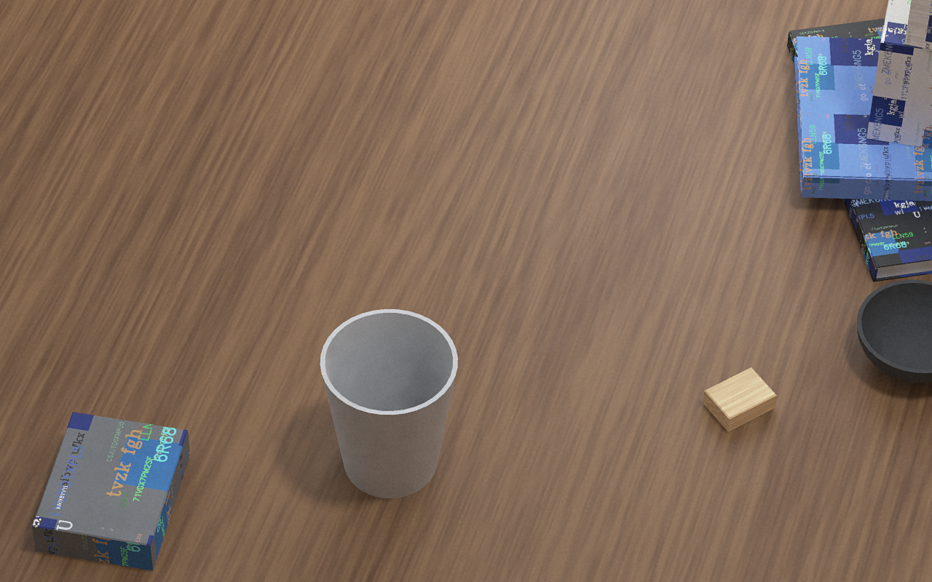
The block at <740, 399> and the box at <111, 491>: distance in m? 0.42
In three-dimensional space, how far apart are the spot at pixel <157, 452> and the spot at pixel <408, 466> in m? 0.16
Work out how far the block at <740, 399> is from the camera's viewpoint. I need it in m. 2.14
